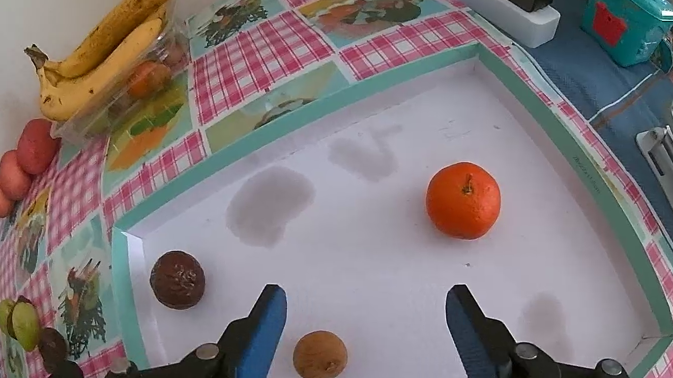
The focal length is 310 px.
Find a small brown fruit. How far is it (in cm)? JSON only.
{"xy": [320, 355], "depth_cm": 13.2}
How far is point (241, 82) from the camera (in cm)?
23.1
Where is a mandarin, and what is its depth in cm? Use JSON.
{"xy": [463, 200], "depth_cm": 14.3}
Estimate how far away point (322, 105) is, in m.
0.184
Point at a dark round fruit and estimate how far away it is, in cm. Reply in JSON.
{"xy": [178, 279], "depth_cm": 15.0}
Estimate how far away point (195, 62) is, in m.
0.271
